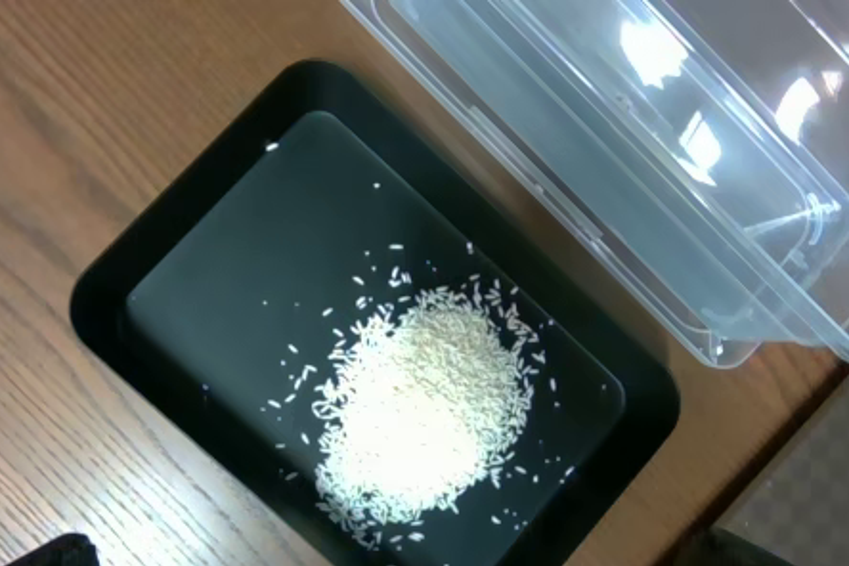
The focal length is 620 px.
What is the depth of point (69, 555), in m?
0.09
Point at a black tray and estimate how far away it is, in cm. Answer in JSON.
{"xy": [316, 188], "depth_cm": 34.8}
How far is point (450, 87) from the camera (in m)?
0.36
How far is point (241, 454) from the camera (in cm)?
33.7
